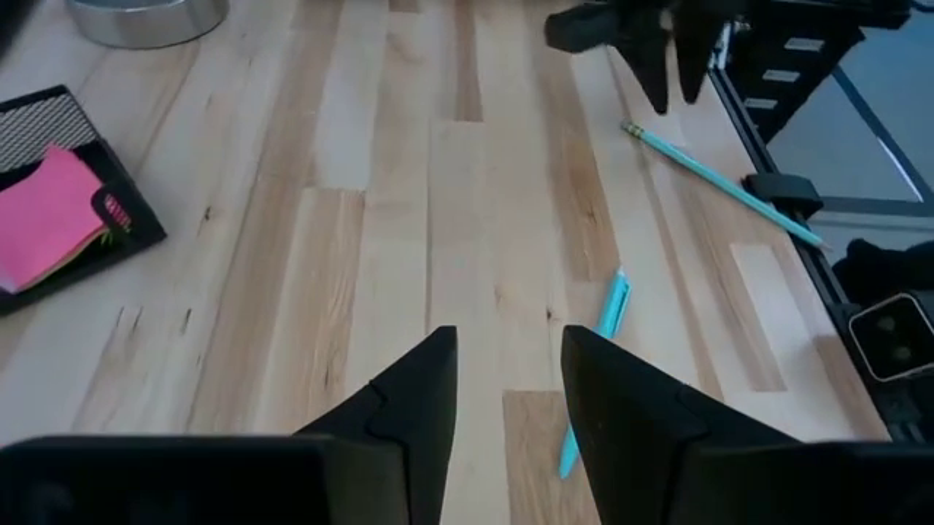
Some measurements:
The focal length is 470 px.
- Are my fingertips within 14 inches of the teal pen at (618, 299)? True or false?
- True
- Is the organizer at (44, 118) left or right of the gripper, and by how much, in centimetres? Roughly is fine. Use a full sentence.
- The side offset from the fingertips to the organizer at (44, 118) works out to 28 centimetres left.
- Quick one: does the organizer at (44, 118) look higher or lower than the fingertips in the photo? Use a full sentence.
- The organizer at (44, 118) is higher in the photo.
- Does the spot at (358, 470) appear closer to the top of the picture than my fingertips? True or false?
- False.
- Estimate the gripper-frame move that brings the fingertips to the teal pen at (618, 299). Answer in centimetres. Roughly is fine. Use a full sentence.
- The fingertips will meet the teal pen at (618, 299) after a gripper-frame move of 8 centimetres right, 7 centimetres down and 18 centimetres forward.
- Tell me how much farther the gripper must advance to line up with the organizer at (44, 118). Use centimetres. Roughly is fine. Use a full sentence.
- Ignoring sideways offset, the organizer at (44, 118) is ahead of the fingertips along the gripper's pointing direction by 21 centimetres.
